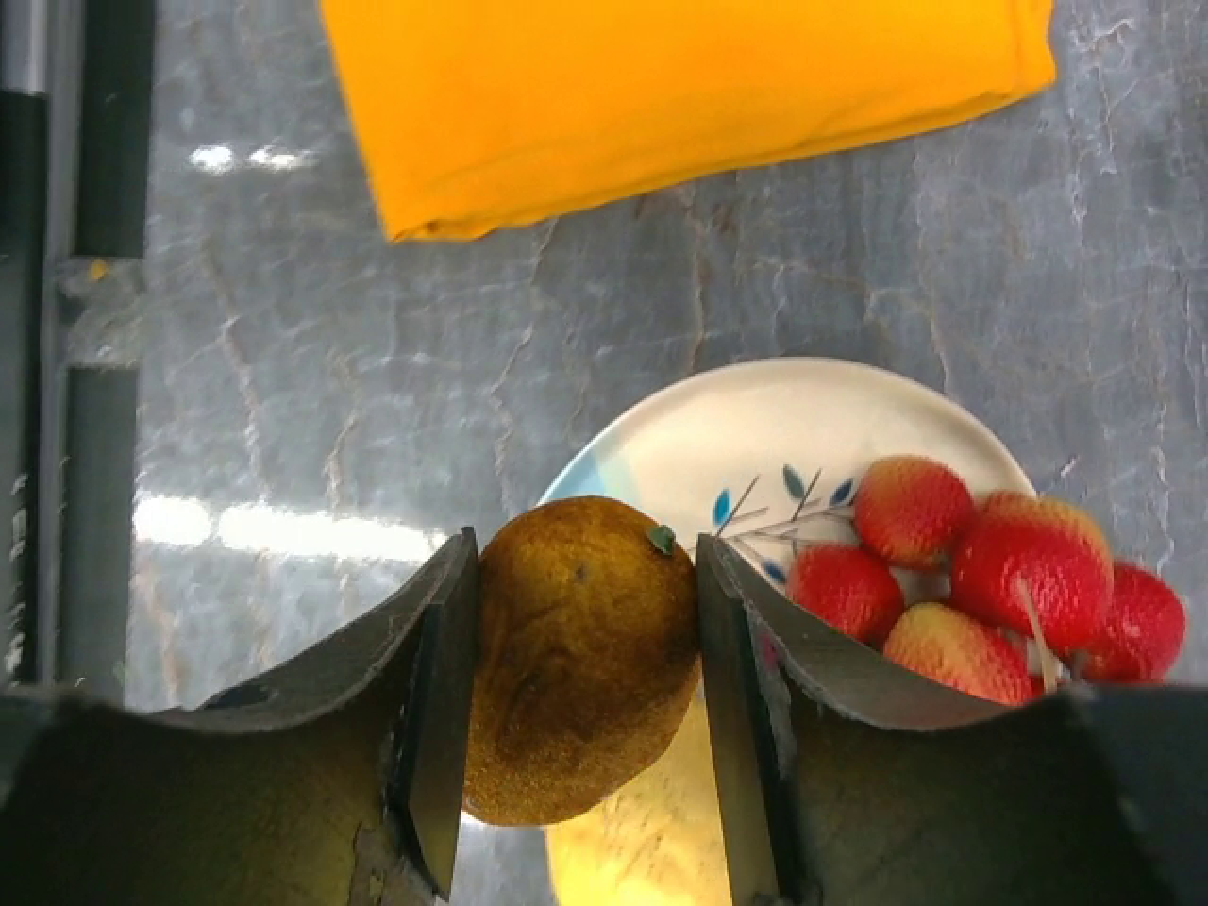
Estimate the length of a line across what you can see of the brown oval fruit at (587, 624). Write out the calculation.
Real span ≈ 6.0 cm
Edges: (576, 814), (596, 497)
Span in the image = sqrt((596 - 576)^2 + (814 - 497)^2) = 318 px
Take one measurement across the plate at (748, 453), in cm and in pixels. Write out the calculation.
Real span ≈ 6.6 cm
Edges: (740, 365), (802, 539)
Span in the image = sqrt((802 - 740)^2 + (539 - 365)^2) = 185 px
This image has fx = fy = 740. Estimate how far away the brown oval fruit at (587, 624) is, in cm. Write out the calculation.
Distance from the camera = focal length * real span / span in the image = 740 * 6.0 / 318 = 14.0 cm
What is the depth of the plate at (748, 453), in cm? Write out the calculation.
Distance from the camera = focal length * real span / span in the image = 740 * 6.6 / 185 = 26.4 cm
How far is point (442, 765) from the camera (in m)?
0.10
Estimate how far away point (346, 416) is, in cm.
24.7
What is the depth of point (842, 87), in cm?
23.1
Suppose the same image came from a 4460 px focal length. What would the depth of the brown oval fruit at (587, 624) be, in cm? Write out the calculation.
Distance from the camera = focal length * real span / span in the image = 4460 * 6.0 / 318 = 84.2 cm
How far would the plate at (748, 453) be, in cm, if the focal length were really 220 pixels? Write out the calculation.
Distance from the camera = focal length * real span / span in the image = 220 * 6.6 / 185 = 7.8 cm
